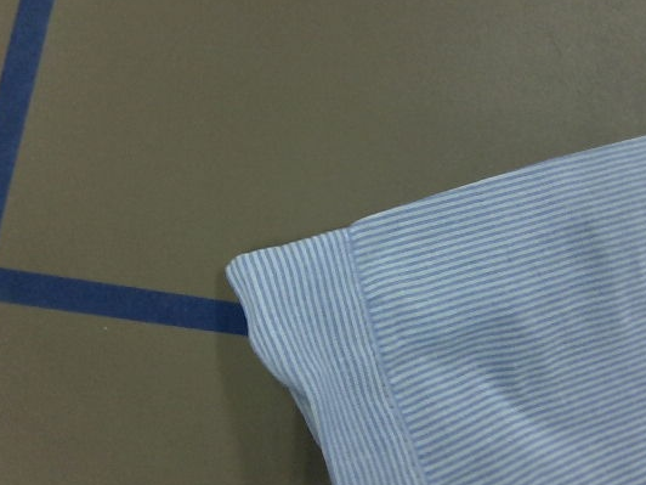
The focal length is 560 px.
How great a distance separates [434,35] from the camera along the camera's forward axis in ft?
0.680

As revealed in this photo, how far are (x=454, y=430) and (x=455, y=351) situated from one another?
0.025 meters

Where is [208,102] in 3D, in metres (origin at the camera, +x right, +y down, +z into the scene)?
(-0.038, -0.046, 0.187)

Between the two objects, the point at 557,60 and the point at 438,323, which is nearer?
the point at 438,323

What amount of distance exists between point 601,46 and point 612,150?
0.138 ft

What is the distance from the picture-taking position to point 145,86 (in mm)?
184

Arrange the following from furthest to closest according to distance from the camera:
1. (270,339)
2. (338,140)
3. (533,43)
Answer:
(533,43) > (338,140) > (270,339)

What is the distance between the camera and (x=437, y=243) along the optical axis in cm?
19.3

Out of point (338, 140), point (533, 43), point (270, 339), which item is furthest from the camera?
point (533, 43)

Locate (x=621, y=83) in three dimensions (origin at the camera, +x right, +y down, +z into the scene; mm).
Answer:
(116, -62, 220)

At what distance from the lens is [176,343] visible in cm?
17.5

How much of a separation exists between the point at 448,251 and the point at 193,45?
0.111 meters

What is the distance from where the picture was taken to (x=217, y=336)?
0.582 feet

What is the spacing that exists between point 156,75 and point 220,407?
0.357 ft

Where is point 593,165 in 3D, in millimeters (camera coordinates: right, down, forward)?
(101, -29, 212)

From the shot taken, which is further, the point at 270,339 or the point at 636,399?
the point at 636,399

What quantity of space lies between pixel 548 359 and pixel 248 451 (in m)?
0.106

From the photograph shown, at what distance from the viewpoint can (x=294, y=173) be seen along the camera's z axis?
0.623 feet

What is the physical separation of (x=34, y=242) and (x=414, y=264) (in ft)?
0.394

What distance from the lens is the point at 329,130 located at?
19.4cm

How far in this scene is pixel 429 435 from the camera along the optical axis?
177mm

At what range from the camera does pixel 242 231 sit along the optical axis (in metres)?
0.184

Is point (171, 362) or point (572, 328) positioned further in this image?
point (572, 328)
